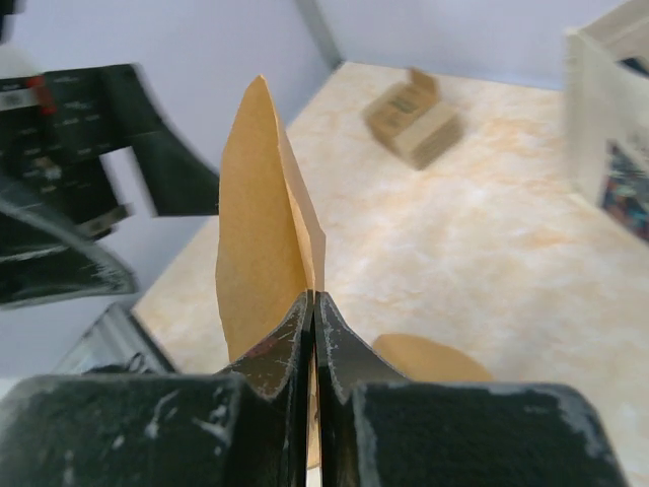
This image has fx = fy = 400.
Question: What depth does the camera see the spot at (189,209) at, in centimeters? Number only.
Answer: 26.6

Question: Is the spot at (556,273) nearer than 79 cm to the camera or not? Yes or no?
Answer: yes

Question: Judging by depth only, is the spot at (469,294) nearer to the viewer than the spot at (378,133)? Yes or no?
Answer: yes

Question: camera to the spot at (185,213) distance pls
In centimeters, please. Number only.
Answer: 26.9

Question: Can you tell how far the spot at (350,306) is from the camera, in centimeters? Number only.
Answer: 57.3

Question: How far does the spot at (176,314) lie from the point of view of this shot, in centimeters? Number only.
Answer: 71.8

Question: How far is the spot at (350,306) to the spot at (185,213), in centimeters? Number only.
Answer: 34.9

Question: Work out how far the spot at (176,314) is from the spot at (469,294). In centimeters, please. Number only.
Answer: 50.2

